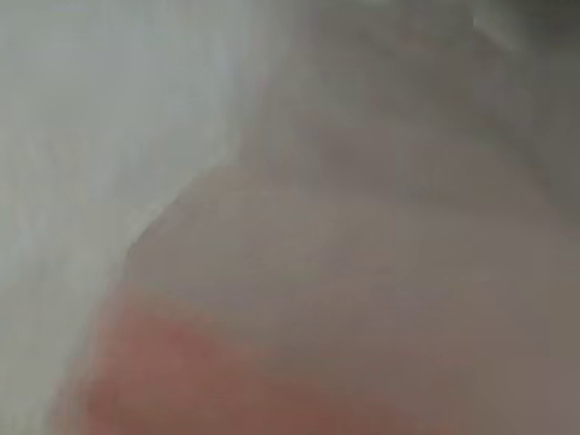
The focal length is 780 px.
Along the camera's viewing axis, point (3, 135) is 30.2 cm out.
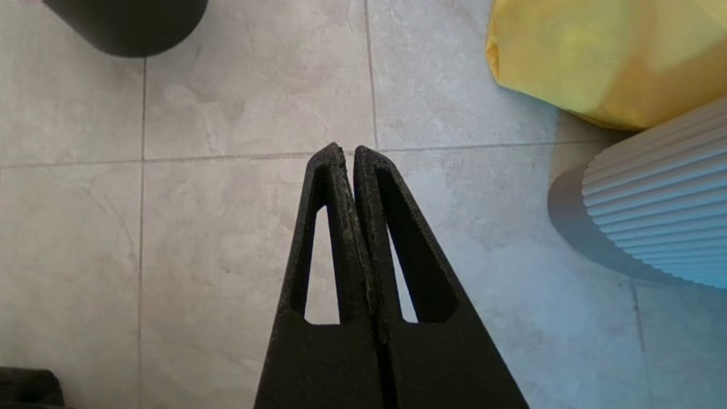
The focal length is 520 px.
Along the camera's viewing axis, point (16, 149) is 63.4 cm out.
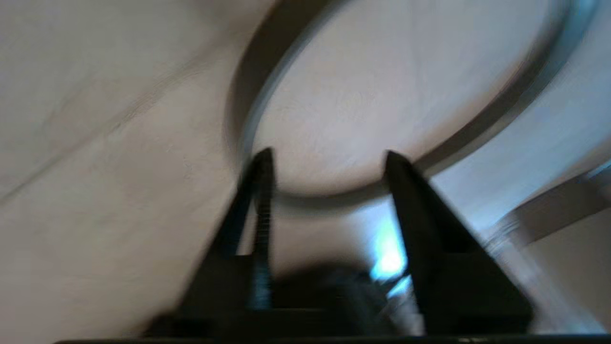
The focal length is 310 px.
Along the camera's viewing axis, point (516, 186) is 65.1 cm out.
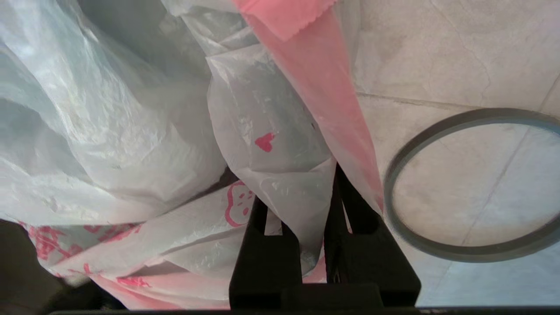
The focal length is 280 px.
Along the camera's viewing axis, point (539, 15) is 28.3 cm out.
